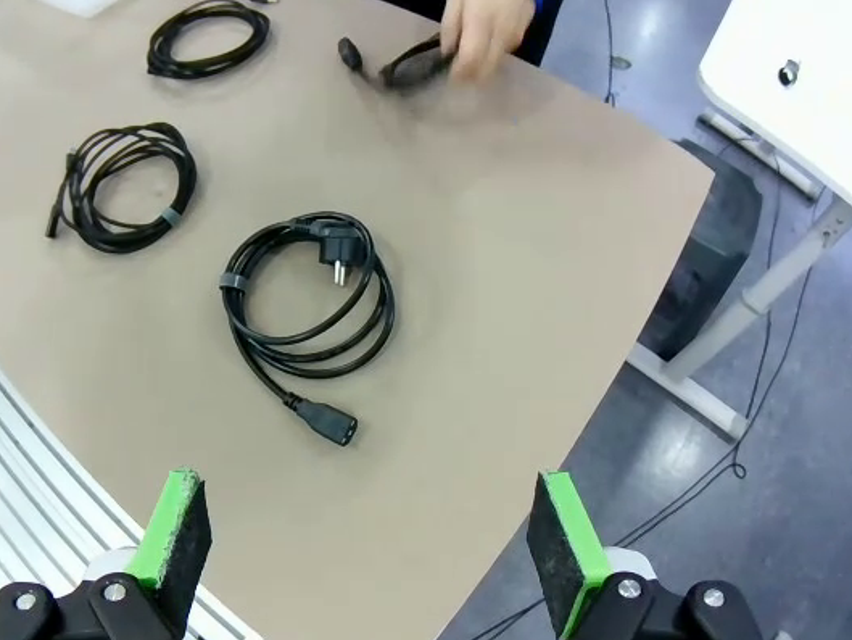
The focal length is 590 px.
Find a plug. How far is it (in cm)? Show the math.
Position in the image: (326, 419)
Endpoints: (288, 401), (353, 434)
Size in the image = √((353 − 288)² + (434 − 401)²) = 73 px
Real size ≈ 5.6 cm
Depth = focal length × real size / size in the image = 590 × 5.6 / 73 = 45.3 cm
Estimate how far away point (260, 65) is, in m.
0.605
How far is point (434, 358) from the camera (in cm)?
45.6
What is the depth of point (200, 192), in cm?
53.9
